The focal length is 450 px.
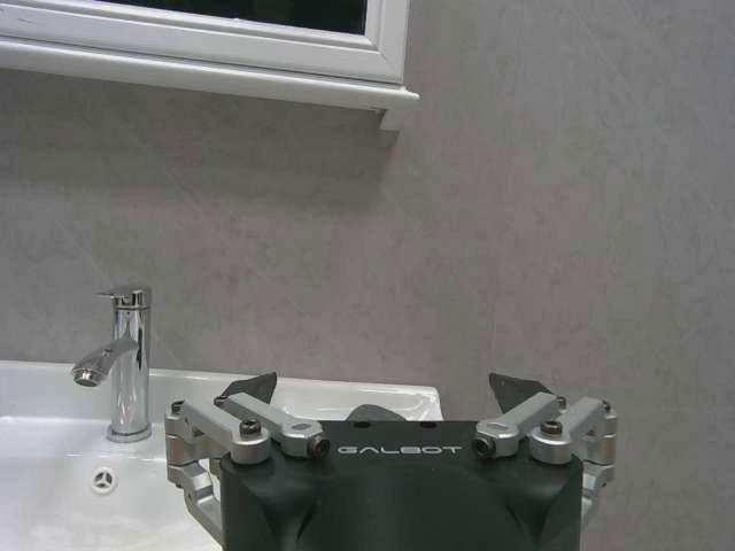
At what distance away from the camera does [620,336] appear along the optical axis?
2.252ft

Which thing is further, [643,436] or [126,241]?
[643,436]

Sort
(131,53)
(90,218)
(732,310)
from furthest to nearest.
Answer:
(732,310)
(90,218)
(131,53)

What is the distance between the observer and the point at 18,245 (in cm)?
60.5

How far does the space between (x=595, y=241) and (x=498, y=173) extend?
18.2 cm

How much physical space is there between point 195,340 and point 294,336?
13.9 cm

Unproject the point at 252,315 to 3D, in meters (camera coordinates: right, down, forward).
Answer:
(-0.155, 0.051, 0.638)

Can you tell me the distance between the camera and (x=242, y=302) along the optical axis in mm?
636

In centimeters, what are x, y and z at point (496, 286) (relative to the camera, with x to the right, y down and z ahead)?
(20.1, 1.0, 66.6)

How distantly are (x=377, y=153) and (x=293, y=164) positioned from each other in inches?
4.73

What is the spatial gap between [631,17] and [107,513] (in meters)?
0.965

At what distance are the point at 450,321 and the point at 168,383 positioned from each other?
1.335 ft

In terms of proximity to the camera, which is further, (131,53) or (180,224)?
(180,224)

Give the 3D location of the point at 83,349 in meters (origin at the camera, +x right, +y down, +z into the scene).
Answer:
(-0.388, 0.098, 0.621)

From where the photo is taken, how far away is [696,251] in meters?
0.689

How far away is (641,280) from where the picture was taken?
0.684 metres

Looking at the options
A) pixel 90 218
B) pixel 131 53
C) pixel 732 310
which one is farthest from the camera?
pixel 732 310

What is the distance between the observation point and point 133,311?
1.751ft

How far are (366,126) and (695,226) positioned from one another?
1.738 ft

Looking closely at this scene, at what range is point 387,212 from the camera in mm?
646

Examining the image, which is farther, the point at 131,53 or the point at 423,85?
the point at 423,85

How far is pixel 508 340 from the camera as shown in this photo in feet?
2.206

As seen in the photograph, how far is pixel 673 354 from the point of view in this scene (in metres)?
0.694
